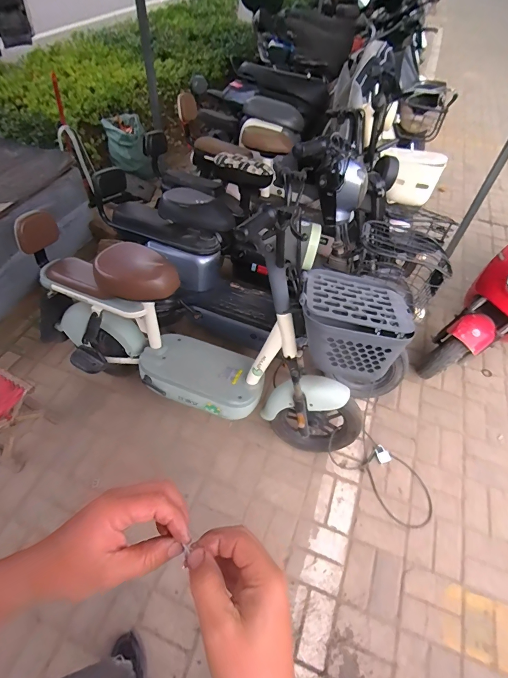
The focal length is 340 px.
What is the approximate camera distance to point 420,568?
1.197m

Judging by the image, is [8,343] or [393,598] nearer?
[393,598]

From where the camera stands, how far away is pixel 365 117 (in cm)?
148.3

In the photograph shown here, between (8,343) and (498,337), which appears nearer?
(498,337)

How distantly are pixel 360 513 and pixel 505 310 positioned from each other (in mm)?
986

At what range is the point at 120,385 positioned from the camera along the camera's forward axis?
160.8 centimetres

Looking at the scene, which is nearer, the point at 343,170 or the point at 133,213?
the point at 343,170

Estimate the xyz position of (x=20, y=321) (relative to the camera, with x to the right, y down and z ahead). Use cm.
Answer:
(-121.2, -8.9, 178.8)

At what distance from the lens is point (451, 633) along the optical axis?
1.094m

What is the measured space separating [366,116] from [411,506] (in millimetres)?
1613

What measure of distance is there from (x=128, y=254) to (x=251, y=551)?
1.070 meters

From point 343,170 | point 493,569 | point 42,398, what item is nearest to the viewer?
point 343,170

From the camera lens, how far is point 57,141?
2.194 metres

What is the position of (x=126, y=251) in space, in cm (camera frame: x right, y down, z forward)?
(-42.6, -29.4, 115.1)

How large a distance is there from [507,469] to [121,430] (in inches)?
64.36

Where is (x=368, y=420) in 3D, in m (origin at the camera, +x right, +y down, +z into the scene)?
(0.511, 0.364, 1.530)

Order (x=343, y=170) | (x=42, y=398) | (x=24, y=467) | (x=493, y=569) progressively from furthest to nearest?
(x=42, y=398), (x=24, y=467), (x=493, y=569), (x=343, y=170)

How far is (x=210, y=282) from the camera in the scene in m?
1.594

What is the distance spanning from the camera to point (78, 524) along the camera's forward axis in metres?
0.272

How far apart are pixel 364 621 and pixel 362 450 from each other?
558 mm

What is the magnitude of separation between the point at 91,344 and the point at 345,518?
3.983 ft

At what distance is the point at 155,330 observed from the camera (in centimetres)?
135.5

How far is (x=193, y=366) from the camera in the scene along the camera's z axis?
137.2 cm
